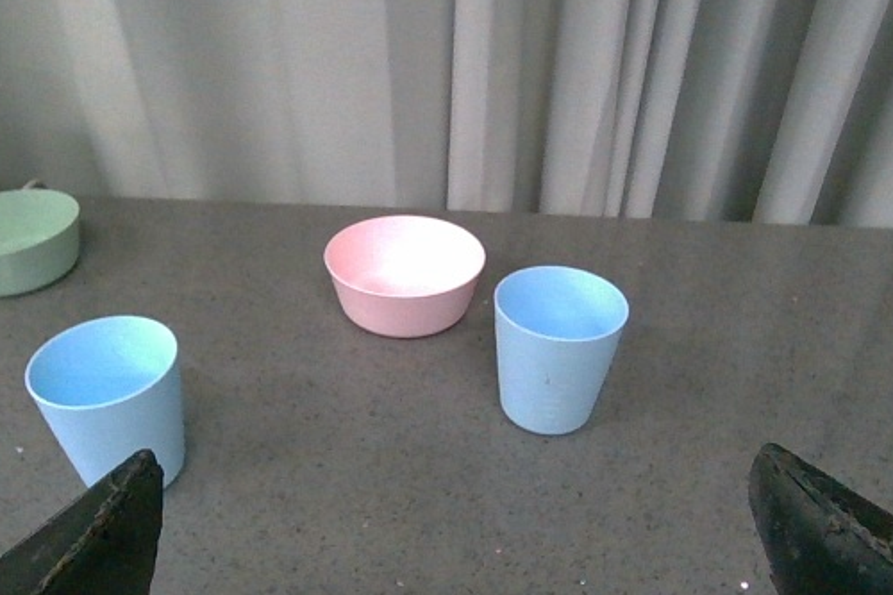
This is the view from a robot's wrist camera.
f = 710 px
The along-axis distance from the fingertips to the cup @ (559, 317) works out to 320 millimetres.
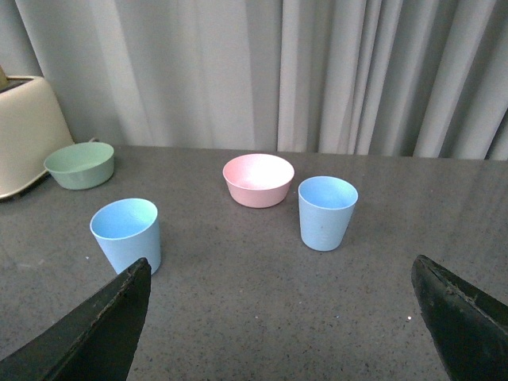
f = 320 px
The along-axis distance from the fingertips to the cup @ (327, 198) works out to 320 millimetres.
